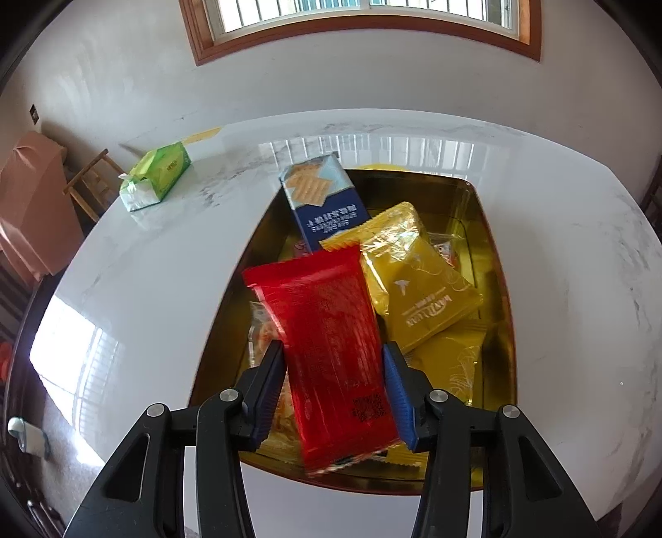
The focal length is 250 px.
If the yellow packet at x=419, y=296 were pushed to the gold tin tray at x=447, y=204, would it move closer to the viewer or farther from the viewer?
Farther.

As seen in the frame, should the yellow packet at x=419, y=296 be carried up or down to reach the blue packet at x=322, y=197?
Up.

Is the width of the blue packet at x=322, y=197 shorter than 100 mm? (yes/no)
Yes.

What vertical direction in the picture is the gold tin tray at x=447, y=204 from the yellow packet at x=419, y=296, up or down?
Up.

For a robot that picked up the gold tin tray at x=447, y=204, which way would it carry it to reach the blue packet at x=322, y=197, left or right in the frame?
Left.

